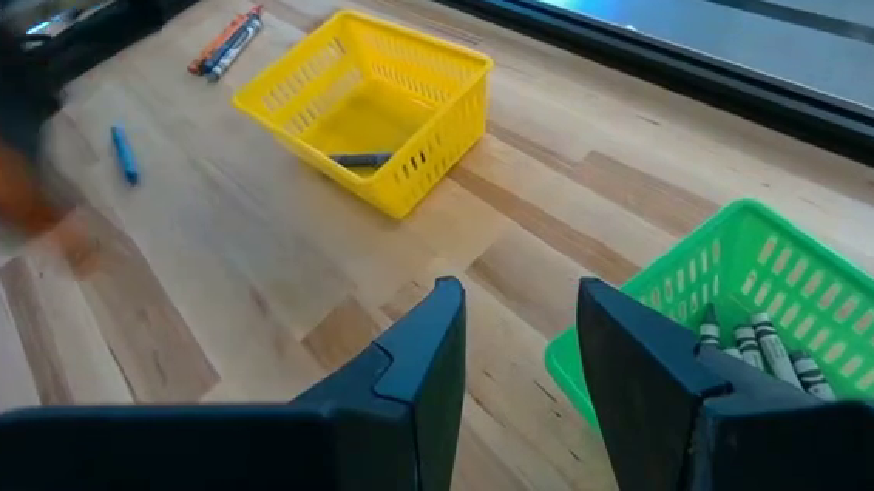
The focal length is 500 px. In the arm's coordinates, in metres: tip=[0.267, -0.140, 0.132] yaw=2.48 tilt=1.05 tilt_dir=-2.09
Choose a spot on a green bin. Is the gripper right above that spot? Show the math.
Green bin: at (780, 306)
Where the gripper would land: (583, 455)
Error right in the picture: about 0.094 m
Error up in the picture: about 0.052 m
Picture right, in the arm's axes = (cos(yaw), sin(yaw)) = (cos(2.48), sin(2.48)) = (-0.789, 0.614)
Picture up, in the arm's axes = (-sin(yaw), cos(yaw)) = (-0.614, -0.789)
Move = error right * picture right + error up * picture up = 0.094 * (-0.789, 0.614) + 0.052 * (-0.614, -0.789) = (-0.106, 0.017) m
Target = tip + move = (0.267, -0.140) + (-0.106, 0.017) = (0.161, -0.123) m
Distance to move = sqrt((-0.106)^2 + 0.017^2) = 0.107 m
Lined up (within 0.02 m)? 0.107 >= 0.02, so no
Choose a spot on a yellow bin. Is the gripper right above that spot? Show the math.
Yellow bin: at (369, 105)
Where the gripper would land: (583, 455)
Error right in the picture: about -0.133 m
Error up in the picture: about 0.256 m
Picture right, in the arm's axes = (cos(yaw), sin(yaw)) = (cos(2.48), sin(2.48)) = (-0.789, 0.614)
Picture up, in the arm's axes = (-sin(yaw), cos(yaw)) = (-0.614, -0.789)
Move = error right * picture right + error up * picture up = -0.133 * (-0.789, 0.614) + 0.256 * (-0.614, -0.789) = (-0.052, -0.284) m
Target = tip + move = (0.267, -0.140) + (-0.052, -0.284) = (0.215, -0.424) m
Distance to move = sqrt((-0.052)^2 + (-0.284)^2) = 0.289 m
Lined up (within 0.02 m)? 0.289 >= 0.02, so no
